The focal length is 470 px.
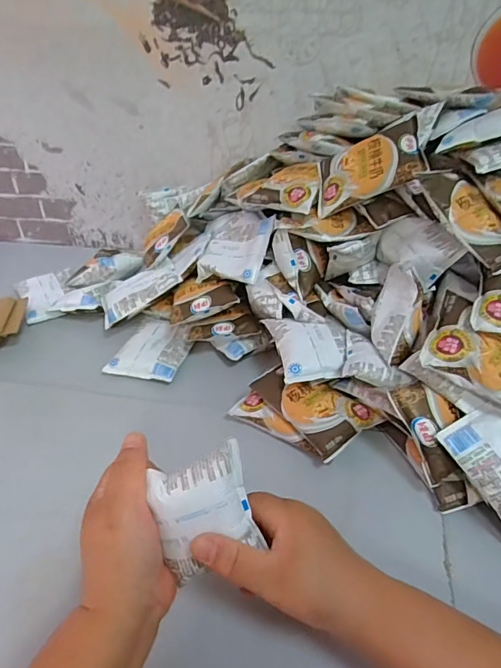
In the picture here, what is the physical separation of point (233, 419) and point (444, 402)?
0.740 ft

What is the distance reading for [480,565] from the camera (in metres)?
0.407

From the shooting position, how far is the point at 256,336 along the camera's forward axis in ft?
2.097

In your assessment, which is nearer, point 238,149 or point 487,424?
point 487,424

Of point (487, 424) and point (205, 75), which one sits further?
point (205, 75)

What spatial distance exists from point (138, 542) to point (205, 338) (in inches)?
13.20

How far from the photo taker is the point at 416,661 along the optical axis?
0.282 metres

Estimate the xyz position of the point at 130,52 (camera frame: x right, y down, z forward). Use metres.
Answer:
(-0.186, -0.438, 0.726)

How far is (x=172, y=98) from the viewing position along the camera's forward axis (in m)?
0.755

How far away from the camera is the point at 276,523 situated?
0.333 metres

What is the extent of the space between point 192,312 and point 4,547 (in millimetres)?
333

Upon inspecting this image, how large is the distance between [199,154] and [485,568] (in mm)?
704

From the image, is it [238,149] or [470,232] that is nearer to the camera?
[470,232]

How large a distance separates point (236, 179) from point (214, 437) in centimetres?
37.4

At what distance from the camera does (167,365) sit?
0.617 metres

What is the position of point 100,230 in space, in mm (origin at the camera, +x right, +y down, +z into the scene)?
(-295, -204, 919)

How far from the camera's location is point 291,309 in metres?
0.572

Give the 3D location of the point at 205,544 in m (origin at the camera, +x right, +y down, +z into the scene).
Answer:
(-0.030, 0.142, 0.314)

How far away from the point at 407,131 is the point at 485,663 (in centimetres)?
49.8

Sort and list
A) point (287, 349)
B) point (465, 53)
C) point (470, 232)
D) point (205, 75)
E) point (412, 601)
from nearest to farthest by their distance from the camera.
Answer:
point (412, 601), point (470, 232), point (287, 349), point (465, 53), point (205, 75)

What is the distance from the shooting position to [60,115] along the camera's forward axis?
0.799m

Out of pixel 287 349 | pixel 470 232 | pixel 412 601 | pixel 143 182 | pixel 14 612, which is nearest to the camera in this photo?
pixel 412 601

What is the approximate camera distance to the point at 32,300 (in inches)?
29.33
